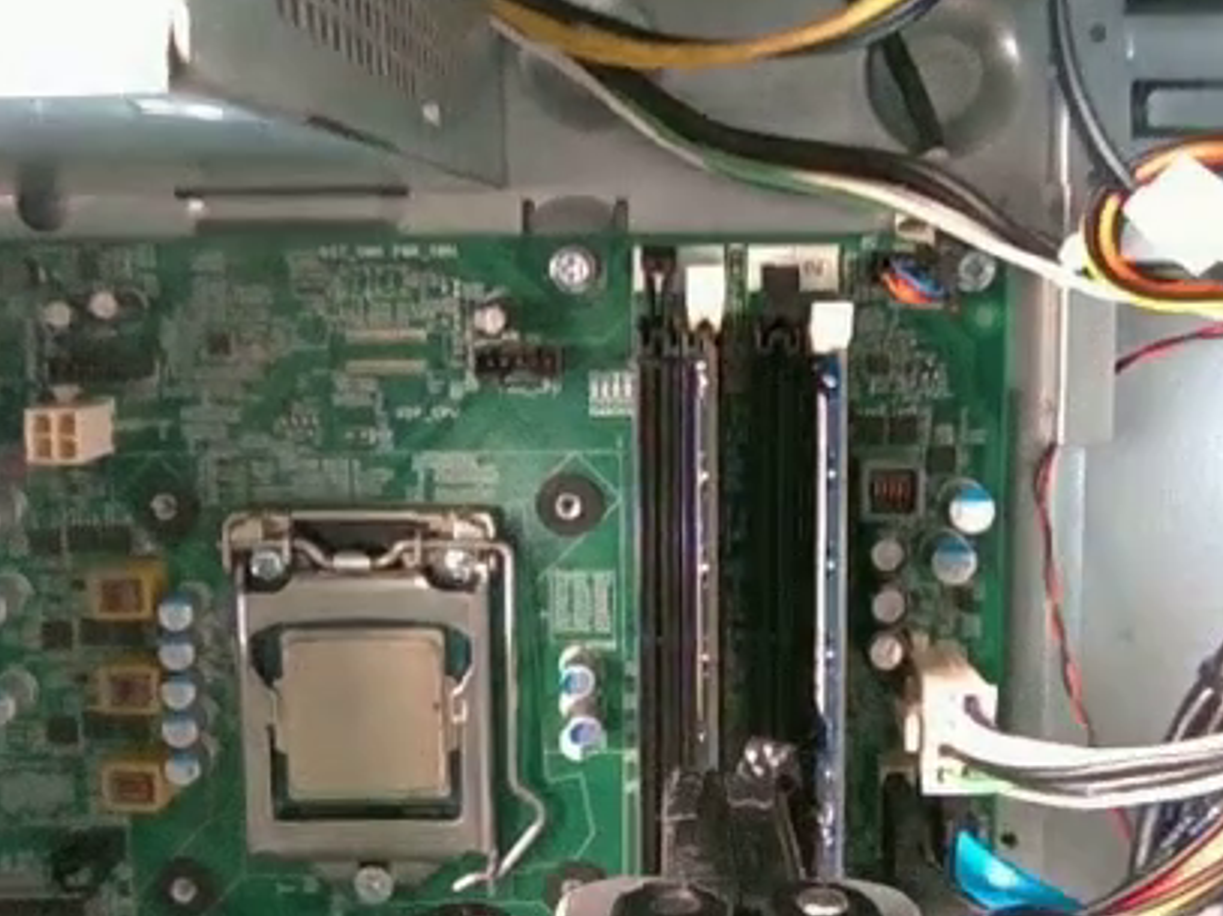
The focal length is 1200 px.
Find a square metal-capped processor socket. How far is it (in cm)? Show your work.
Position in the image: (365, 608)
Edge pixels: (368, 512), (368, 860)
Size in the image = 860 - 512 = 348 px
Physical size ≈ 6.6 cm
Distance = focal length * physical size / size in the image = 1200 * 6.6 / 348 = 22.8 cm
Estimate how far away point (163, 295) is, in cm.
21.8
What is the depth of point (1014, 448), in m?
0.228
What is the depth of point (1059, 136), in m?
0.221
